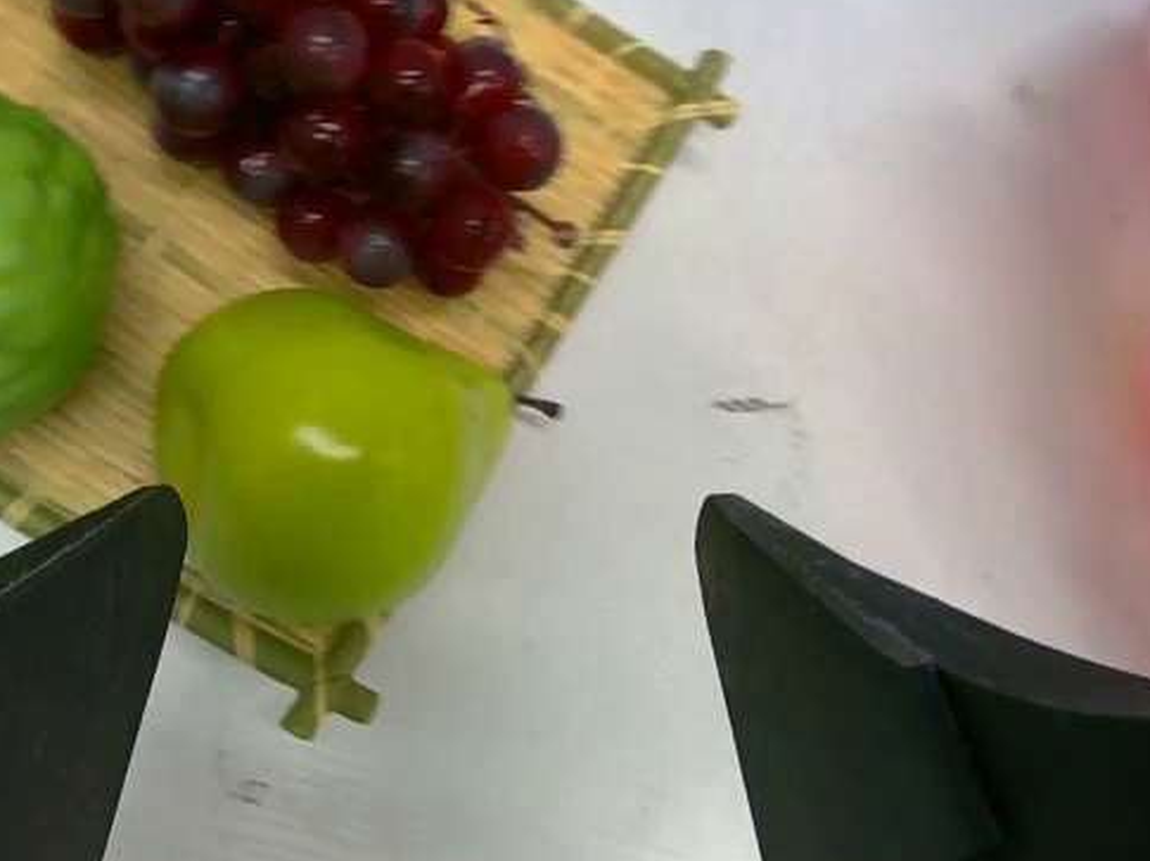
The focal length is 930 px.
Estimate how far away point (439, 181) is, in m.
0.22
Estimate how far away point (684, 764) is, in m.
0.28
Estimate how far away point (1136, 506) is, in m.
0.34
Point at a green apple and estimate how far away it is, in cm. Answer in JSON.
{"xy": [328, 442], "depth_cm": 17.4}
